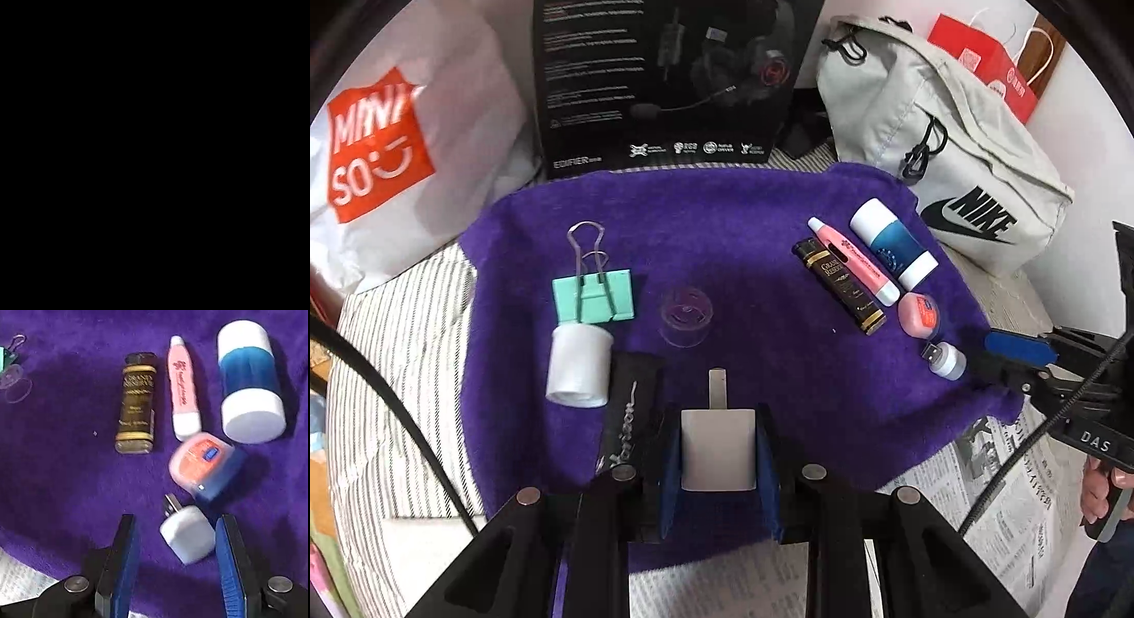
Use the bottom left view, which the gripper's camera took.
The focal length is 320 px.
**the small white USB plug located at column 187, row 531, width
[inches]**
0.9 in

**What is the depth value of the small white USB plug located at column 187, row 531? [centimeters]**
14.7 cm

